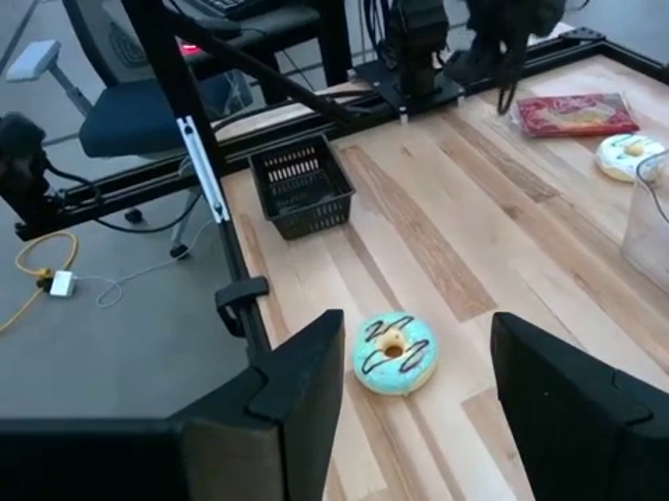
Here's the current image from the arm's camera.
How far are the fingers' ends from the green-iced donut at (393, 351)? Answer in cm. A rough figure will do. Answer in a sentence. The separation between the fingertips and the green-iced donut at (393, 351) measures 32 centimeters.
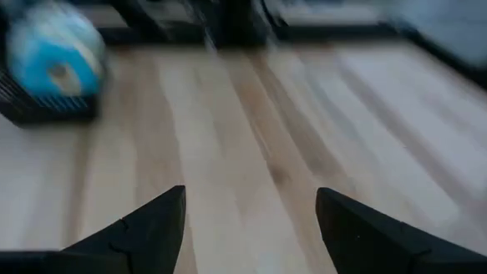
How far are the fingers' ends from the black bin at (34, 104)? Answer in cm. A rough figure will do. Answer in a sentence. The separation between the fingertips and the black bin at (34, 104) measures 26 centimeters.
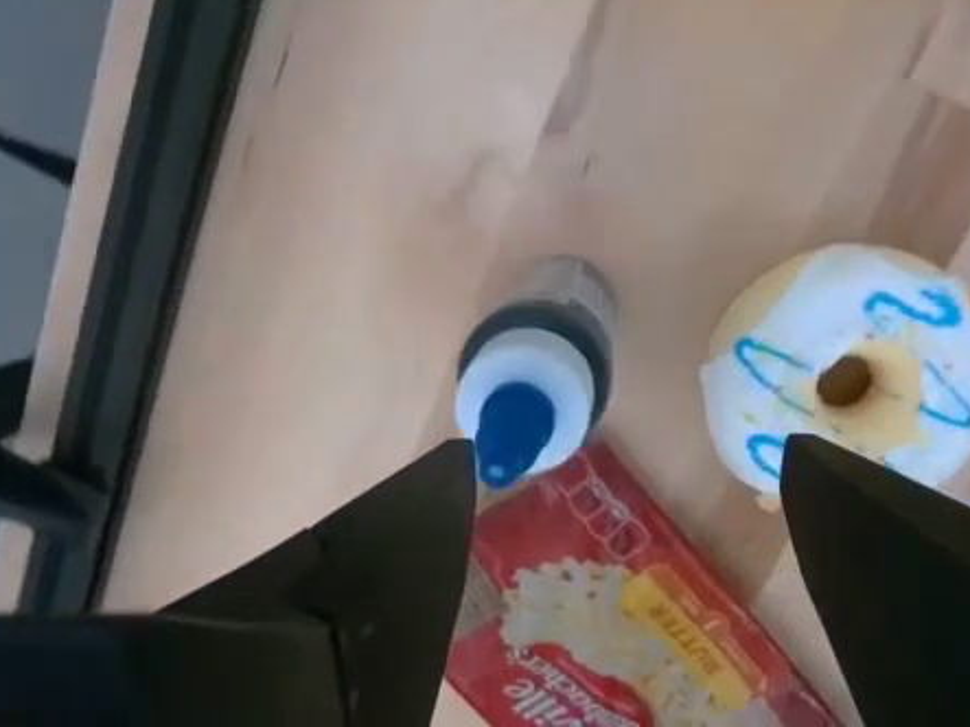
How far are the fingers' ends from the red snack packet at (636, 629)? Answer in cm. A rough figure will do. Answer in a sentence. The separation between the fingertips and the red snack packet at (636, 629) measures 16 centimeters.
